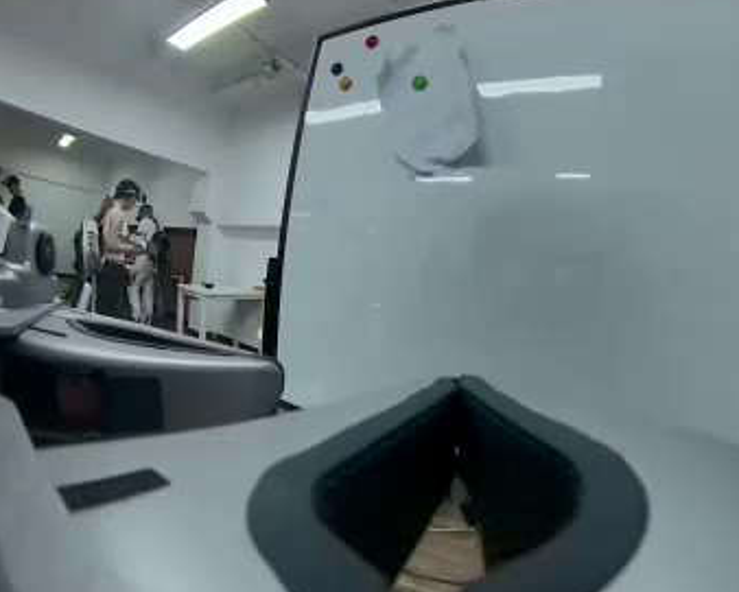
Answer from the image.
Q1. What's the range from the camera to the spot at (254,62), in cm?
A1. Approximately 315.1 cm

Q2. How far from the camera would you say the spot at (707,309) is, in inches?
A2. Approximately 12.5 in

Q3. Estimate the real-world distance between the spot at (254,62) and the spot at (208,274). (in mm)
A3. Approximately 2710 mm

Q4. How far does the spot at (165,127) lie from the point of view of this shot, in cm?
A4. Approximately 346.6 cm

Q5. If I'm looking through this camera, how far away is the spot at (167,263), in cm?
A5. Approximately 454.1 cm

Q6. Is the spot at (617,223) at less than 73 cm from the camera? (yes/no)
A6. Yes

